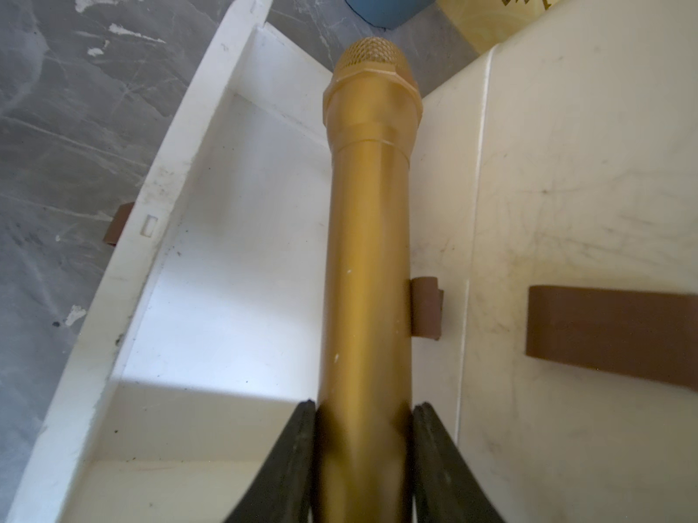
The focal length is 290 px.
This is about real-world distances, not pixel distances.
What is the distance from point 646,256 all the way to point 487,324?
0.153 ft

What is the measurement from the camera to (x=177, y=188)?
0.13 meters

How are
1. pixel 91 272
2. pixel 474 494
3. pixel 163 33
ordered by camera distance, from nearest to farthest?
pixel 474 494, pixel 91 272, pixel 163 33

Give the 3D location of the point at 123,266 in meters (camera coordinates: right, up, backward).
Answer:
(-0.092, -0.002, -0.123)

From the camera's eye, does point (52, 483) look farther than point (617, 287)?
Yes

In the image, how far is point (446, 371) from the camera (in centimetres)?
11.3

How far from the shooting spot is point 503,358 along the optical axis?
0.315 feet

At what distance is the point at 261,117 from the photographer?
233mm

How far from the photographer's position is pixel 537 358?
0.09 metres

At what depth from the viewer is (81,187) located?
0.18 m

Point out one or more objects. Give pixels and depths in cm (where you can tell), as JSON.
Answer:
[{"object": "gold microphone", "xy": [365, 227]}, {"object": "brown handle", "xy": [617, 334], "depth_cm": 7.1}, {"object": "open drawer", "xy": [141, 253], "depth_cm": 12.6}]

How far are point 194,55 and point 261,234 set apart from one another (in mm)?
128

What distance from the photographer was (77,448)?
113mm

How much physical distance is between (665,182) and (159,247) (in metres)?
0.17

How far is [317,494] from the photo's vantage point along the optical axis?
0.08 m

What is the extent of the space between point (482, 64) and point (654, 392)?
138 mm

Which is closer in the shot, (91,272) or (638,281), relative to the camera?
(638,281)

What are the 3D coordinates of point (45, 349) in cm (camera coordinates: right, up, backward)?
(-16.4, -4.4, -16.5)
